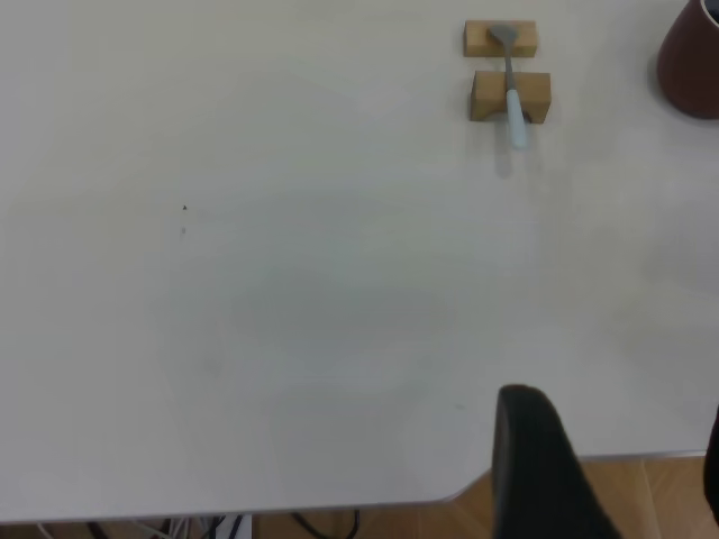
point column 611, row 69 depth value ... 0.62 m
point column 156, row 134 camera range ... 0.60 m
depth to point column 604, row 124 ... 0.59 m
